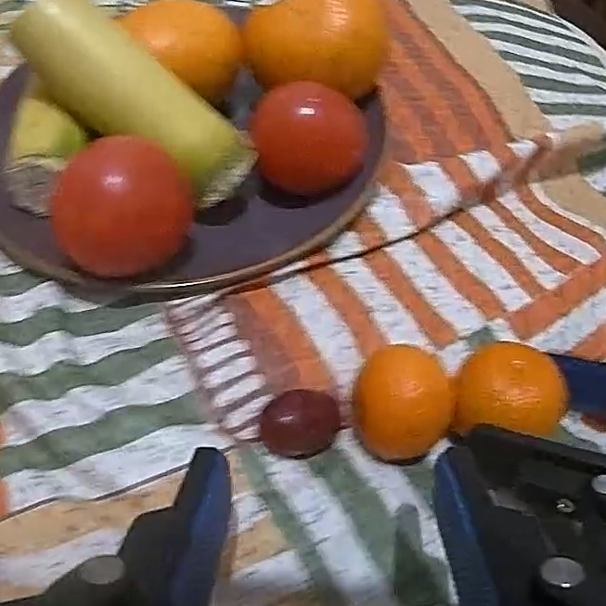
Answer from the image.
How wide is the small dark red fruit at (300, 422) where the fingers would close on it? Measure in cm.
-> 2.5 cm.
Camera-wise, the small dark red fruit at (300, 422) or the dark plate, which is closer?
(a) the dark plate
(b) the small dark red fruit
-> (b) the small dark red fruit
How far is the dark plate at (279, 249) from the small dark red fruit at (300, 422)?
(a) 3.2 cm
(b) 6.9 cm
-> (b) 6.9 cm
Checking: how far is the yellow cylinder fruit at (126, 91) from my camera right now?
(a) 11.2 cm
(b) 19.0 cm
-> (b) 19.0 cm
